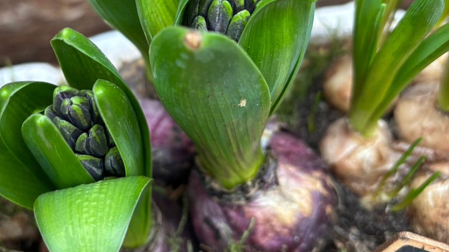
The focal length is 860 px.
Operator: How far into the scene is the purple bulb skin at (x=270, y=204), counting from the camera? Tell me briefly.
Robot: Relative to the camera, the purple bulb skin at (x=270, y=204) sits at a depth of 34.5cm.
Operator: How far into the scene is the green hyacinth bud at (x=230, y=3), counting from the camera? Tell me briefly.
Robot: Relative to the camera, the green hyacinth bud at (x=230, y=3) sits at a depth of 28.8cm.
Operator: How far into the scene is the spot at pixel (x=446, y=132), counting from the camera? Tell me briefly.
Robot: Relative to the camera, the spot at pixel (x=446, y=132) sits at a depth of 36.6cm.
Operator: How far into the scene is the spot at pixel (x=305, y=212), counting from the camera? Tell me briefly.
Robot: Relative to the camera, the spot at pixel (x=305, y=212) sits at a depth of 34.9cm.
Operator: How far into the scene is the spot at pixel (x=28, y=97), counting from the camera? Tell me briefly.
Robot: Relative to the camera, the spot at pixel (x=28, y=97) sits at a depth of 29.6cm.
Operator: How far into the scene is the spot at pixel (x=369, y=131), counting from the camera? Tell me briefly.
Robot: Relative to the camera, the spot at pixel (x=369, y=131) sits at a depth of 37.6cm.
